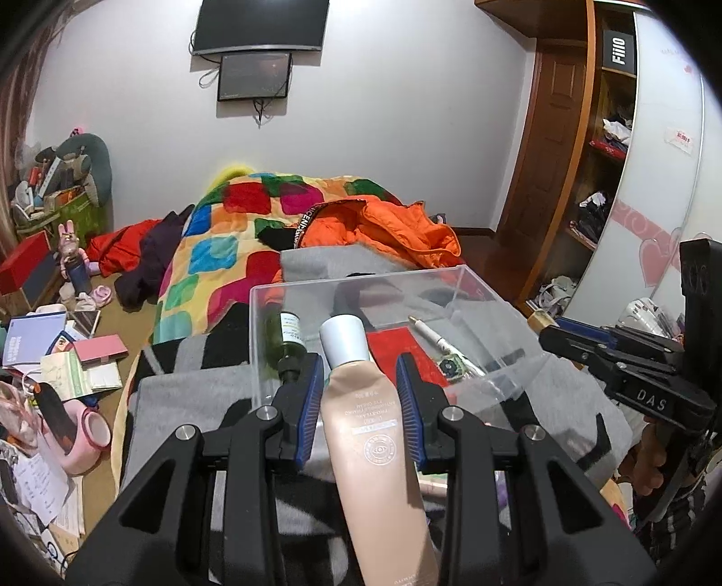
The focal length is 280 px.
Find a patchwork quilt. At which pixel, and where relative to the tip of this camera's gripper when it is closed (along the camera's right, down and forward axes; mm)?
[217,253], offset (-354, -128, 482)

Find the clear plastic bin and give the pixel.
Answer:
(492,388)

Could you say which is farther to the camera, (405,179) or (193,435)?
(405,179)

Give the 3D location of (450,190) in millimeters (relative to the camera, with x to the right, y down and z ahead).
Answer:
(723, -819, 2068)

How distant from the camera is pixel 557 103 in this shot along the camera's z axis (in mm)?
1363

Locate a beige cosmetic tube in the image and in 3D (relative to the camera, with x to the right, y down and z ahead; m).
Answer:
(370, 433), at (0.003, 0.051, 0.091)

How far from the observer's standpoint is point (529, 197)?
6.299 feet

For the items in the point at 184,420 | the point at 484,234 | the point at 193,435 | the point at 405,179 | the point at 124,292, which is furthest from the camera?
the point at 484,234

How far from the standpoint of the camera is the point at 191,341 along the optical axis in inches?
11.20

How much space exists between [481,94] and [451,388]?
2284mm

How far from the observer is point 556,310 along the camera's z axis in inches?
51.26

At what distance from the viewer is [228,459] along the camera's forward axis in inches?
2.26

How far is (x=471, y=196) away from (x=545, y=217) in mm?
678

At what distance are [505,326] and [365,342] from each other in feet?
0.706

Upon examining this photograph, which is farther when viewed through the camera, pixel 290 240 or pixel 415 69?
pixel 415 69

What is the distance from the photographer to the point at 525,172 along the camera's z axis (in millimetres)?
1899

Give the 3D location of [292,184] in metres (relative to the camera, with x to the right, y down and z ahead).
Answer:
(-0.230, -0.356, 0.858)

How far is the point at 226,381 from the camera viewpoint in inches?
9.53

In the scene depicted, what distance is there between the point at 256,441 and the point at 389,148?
1.939 metres

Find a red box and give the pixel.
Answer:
(397, 347)

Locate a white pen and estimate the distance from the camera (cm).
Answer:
(445, 345), 30.4 cm

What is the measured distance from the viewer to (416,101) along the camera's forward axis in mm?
1532
